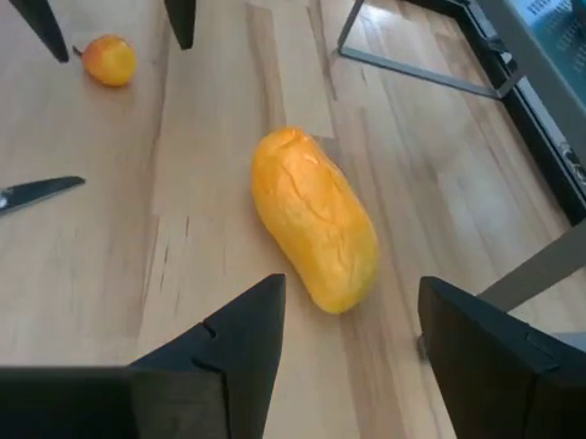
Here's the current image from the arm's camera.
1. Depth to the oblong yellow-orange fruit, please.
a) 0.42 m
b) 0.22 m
b)
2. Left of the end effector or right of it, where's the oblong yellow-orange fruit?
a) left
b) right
a)
